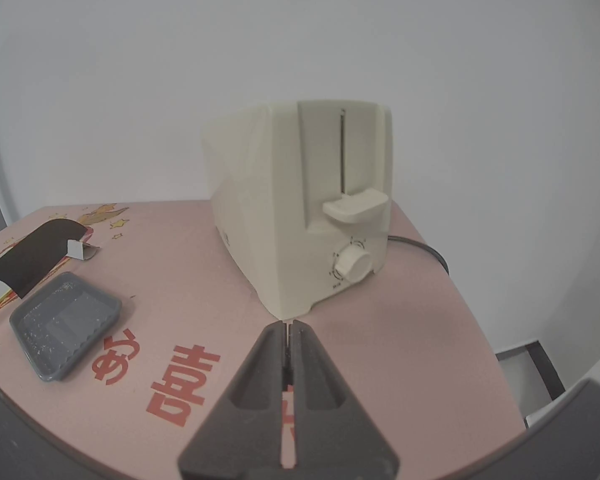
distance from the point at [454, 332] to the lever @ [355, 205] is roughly 13.5 cm
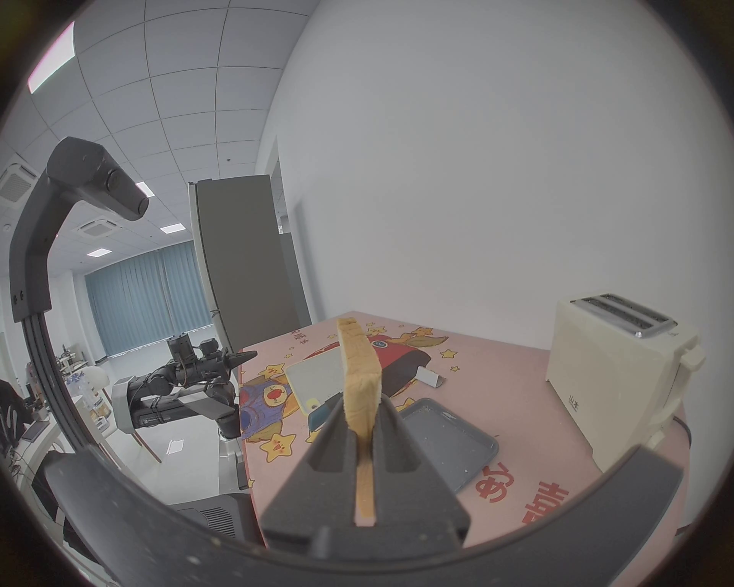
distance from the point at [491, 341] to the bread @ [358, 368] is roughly 52.5 cm
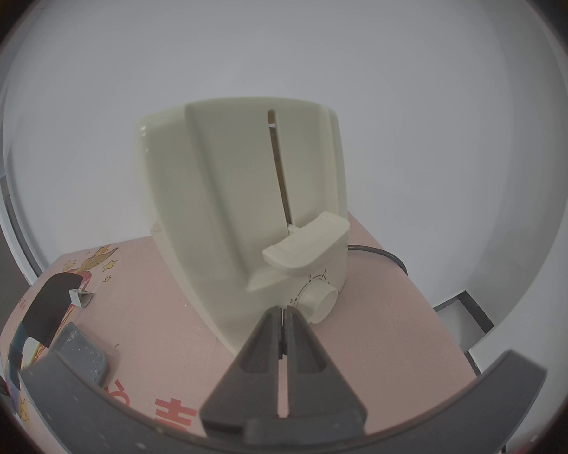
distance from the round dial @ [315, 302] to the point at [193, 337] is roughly 12.6 cm
